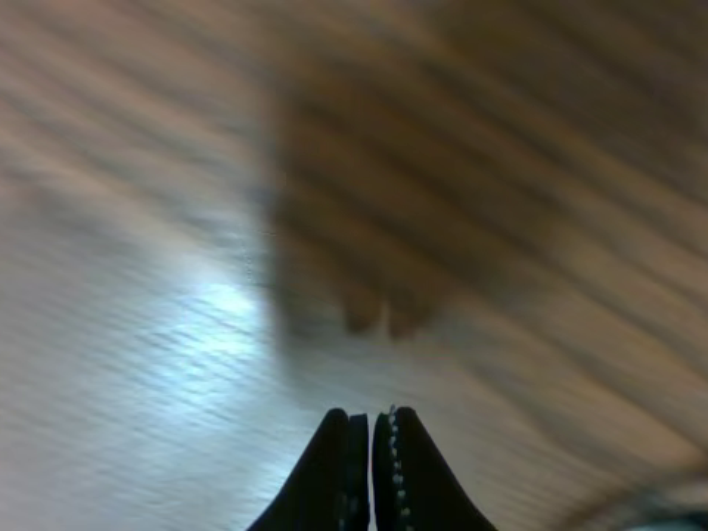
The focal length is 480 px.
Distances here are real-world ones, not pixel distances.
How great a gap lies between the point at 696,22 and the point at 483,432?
0.344 feet

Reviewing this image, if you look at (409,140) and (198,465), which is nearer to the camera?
(409,140)

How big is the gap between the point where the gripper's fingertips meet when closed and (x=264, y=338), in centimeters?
3.6

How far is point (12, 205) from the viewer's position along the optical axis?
0.352ft

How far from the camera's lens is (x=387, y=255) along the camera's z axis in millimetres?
110

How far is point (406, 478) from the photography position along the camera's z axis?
0.220 ft

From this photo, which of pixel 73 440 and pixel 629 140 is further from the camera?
pixel 73 440

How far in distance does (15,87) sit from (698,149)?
0.482ft

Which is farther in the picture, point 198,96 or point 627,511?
point 627,511

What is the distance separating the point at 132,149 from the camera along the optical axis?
104 millimetres

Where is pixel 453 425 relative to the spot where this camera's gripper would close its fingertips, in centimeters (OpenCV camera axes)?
(2.3, 0.7, 2.7)

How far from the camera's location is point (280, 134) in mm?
103

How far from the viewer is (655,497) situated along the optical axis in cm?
12.8

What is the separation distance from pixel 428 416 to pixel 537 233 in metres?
0.05

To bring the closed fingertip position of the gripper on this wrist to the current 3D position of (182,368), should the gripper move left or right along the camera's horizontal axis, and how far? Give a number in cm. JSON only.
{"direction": "left", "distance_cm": 4.5}

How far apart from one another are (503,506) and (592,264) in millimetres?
70

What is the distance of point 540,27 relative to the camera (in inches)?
3.80

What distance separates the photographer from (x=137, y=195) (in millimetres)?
106

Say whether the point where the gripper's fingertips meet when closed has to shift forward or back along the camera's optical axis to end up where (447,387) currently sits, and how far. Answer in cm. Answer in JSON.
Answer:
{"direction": "forward", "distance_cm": 2.4}

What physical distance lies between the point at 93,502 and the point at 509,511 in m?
0.11

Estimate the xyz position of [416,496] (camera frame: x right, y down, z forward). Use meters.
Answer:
(0.008, 0.030, 0.062)

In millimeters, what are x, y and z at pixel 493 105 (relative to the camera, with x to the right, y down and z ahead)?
(30, -34, 101)

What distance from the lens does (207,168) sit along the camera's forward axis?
105mm

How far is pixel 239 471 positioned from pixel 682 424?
117 mm

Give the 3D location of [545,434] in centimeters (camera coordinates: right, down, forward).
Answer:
(5.0, 4.4, 12.2)
